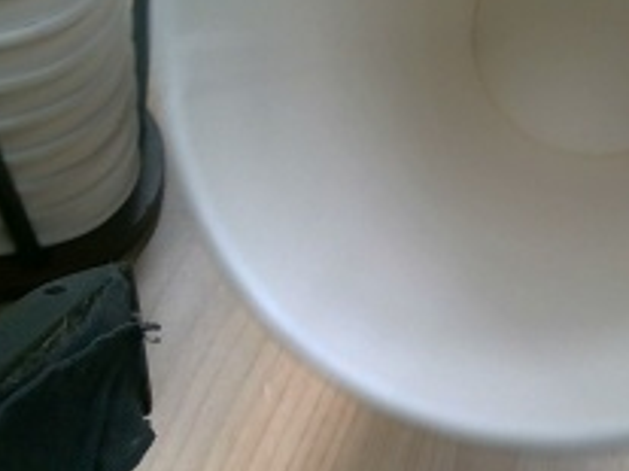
**Question:** I need the actual distance from pixel (305, 420) to pixel (123, 426), not the on-screen one. I need it in centimetres. Format: JSON
**Answer:** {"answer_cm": 14.0}

**Question:** Pixel (262, 442) is further than pixel (123, 426) by how much? I need it in centimetres. Format: JSON
**Answer:** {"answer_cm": 12.7}

**Question:** Depth comparison between pixel (71, 156) and pixel (34, 448): which is farther? Format: JSON
**Answer:** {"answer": "pixel (71, 156)"}

**Question:** Taking depth into account, what's the distance between pixel (71, 156) and pixel (308, 402)? I need it in centimetres. Format: JSON
**Answer:** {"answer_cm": 10.6}

**Question:** Estimate depth: pixel (16, 278). I need it in centimetres. Format: JSON
**Answer:** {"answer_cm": 22.0}

**Question:** Looking at this photo, what's the depth of pixel (305, 420)? I need it in centimetres. Format: JSON
**Answer:** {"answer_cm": 21.9}

**Question:** What depth would a depth sensor at the camera report for pixel (308, 402)? I need it in centimetres. Format: JSON
**Answer:** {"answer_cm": 22.3}

